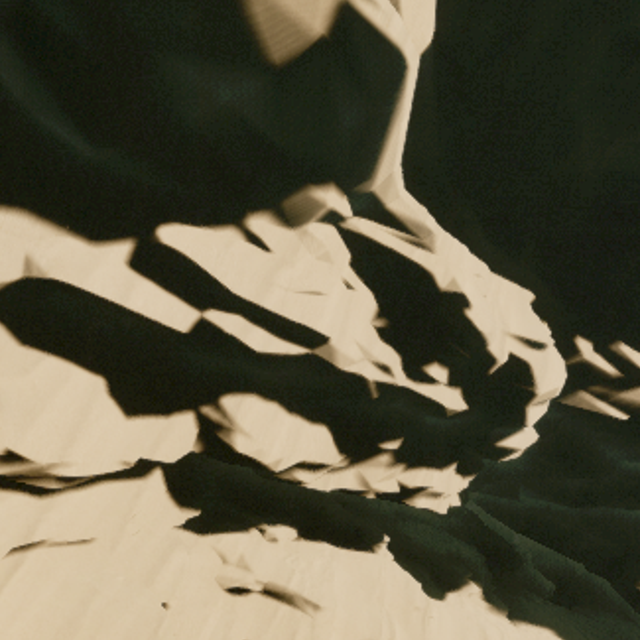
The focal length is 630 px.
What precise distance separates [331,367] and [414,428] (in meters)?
4.12

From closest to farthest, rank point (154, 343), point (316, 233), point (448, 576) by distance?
point (154, 343)
point (316, 233)
point (448, 576)

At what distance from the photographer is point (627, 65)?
17452mm

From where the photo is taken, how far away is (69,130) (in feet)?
30.9

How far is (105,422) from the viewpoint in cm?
1083

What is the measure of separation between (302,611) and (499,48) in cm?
1450

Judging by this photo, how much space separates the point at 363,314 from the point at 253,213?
3200 mm

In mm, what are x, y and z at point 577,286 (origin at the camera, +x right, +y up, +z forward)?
(7961, 965, 19050)

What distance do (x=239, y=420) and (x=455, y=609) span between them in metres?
10.3

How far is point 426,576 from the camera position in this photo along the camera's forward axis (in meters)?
18.9

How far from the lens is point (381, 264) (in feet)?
46.6

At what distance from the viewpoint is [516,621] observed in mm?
22111

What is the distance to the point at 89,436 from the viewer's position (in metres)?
10.4

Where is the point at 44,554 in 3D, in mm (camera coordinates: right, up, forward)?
(-4297, -3713, 9868)

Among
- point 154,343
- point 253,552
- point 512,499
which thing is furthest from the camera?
point 512,499

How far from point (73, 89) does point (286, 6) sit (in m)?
2.89

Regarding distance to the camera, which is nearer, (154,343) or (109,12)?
(109,12)

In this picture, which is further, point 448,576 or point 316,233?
point 448,576

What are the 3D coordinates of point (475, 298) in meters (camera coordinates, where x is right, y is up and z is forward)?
(3.30, 0.40, 13.18)

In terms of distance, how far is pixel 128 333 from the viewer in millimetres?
11455

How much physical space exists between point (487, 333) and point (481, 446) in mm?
4638

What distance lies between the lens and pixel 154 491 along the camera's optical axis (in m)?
11.9

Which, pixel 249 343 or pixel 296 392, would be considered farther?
pixel 296 392
